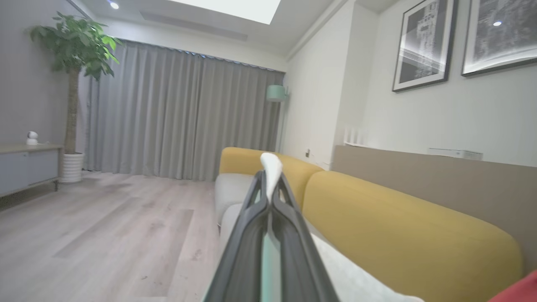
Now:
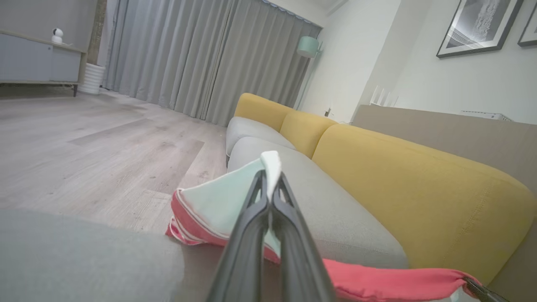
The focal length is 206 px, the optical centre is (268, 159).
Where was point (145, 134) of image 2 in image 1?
[132, 219]
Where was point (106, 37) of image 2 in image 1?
[82, 122]
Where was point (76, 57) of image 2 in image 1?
[54, 153]
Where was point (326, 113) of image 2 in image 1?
[307, 154]
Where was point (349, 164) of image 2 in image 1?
[338, 220]
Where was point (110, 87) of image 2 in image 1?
[92, 168]
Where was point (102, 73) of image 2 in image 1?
[82, 159]
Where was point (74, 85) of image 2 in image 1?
[55, 180]
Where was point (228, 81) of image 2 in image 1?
[208, 138]
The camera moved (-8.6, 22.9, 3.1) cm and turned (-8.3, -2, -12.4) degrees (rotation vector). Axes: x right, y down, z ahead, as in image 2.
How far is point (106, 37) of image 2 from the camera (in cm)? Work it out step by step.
Match in image 1: (82, 122)
Lens distortion: too large to triangulate
Depth by eye ≈ 284.1 cm
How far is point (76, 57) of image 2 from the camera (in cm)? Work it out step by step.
Match in image 1: (54, 153)
Lens distortion: too large to triangulate
Depth by eye ≈ 195.9 cm
